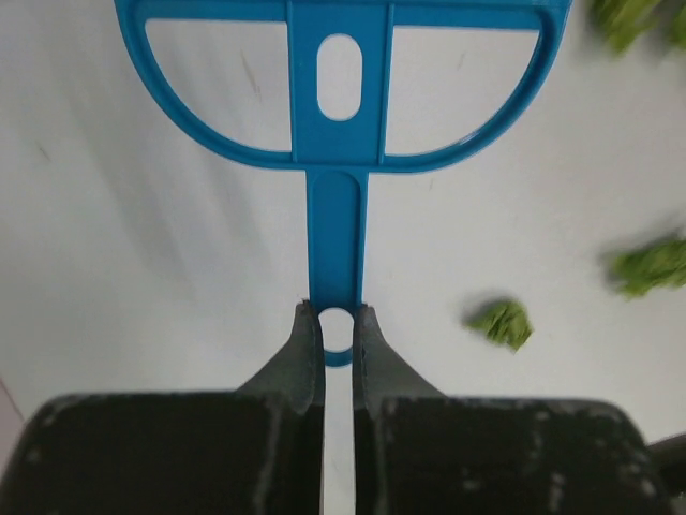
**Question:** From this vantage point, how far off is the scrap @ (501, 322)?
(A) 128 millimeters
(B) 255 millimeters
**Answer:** B

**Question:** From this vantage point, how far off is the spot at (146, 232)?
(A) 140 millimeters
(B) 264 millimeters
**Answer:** B

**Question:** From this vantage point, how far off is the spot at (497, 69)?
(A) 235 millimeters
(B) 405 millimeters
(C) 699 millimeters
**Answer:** A

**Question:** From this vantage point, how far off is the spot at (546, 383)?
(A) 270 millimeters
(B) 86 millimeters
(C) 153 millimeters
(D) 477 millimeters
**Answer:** A

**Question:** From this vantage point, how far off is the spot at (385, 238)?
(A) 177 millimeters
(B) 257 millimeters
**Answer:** B

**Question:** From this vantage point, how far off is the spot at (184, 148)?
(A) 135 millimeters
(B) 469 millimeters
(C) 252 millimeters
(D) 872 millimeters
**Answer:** C

